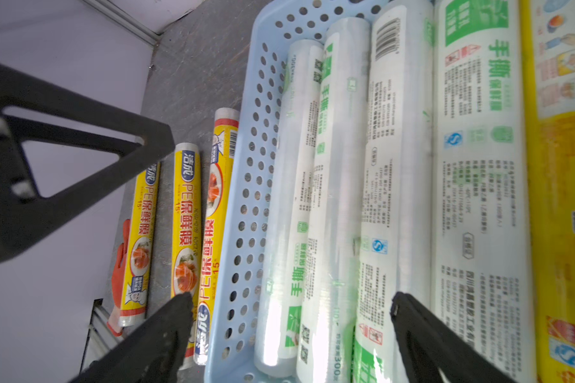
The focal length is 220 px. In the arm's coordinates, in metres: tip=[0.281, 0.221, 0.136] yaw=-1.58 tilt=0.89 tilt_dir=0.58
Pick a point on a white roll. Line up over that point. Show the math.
White roll: pixel (332, 262)
Going straight down, the gripper lands at: (355, 282)
Offset right in the picture: about -0.015 m
Offset up in the picture: about 0.013 m
Picture right, in the arm's axes = (cos(yaw), sin(yaw)) = (cos(-1.58), sin(-1.58)) = (-0.009, -1.000)
Picture up, in the arm's axes = (-sin(yaw), cos(yaw)) = (1.000, -0.009)
Move = offset right * picture right + offset up * picture up = -0.015 * (-0.009, -1.000) + 0.013 * (1.000, -0.009) = (0.013, 0.015) m
Target = tip + move = (0.281, 0.221) + (0.013, 0.015) = (0.294, 0.236) m
Length of the move = sqrt(0.013^2 + 0.015^2) = 0.01985 m
Lined up already (within 0.02 m)? 0.01985 < 0.02, so yes
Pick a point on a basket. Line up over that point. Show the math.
Basket: pixel (289, 20)
Going straight down, the gripper lands at: (355, 282)
Offset right in the picture: about -0.041 m
Offset up in the picture: about 0.232 m
Picture right, in the arm's axes = (cos(yaw), sin(yaw)) = (cos(-1.58), sin(-1.58)) = (-0.009, -1.000)
Picture up, in the arm's axes = (-sin(yaw), cos(yaw)) = (1.000, -0.009)
Move = offset right * picture right + offset up * picture up = -0.041 * (-0.009, -1.000) + 0.232 * (1.000, -0.009) = (0.232, 0.039) m
Target = tip + move = (0.281, 0.221) + (0.232, 0.039) = (0.513, 0.260) m
Length of the move = sqrt(0.232^2 + 0.039^2) = 0.235 m
Lined up already (within 0.02 m)? 0.235 >= 0.02, so no
